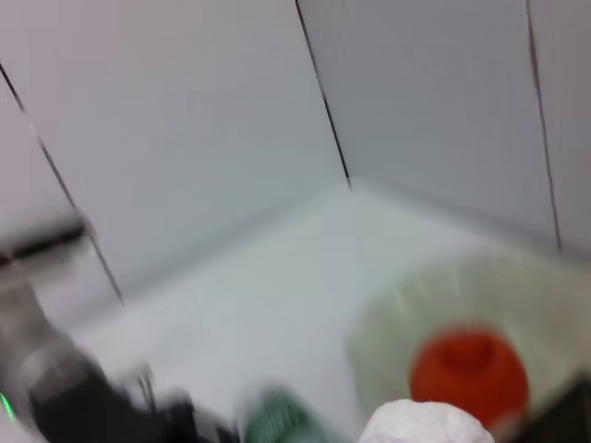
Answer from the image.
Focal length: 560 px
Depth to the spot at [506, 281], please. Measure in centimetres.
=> 50.6
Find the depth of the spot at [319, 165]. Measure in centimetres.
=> 92.5
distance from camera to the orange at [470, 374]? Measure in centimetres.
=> 40.2
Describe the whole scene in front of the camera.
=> A blurry view shows a white surface with pale panels behind it, separated by thin dark lines. A round red-orange object sits in or on a pale, rounded plate or bowl at the right, with a white object in front of it. A green object is near the bottom centre, and dark and grey gripper parts appear along the lower edges.
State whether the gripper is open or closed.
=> The gripper looks open, with its parts spread apart at the lower left and lower right.
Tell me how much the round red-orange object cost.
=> I can't tell what it cost from this photo.
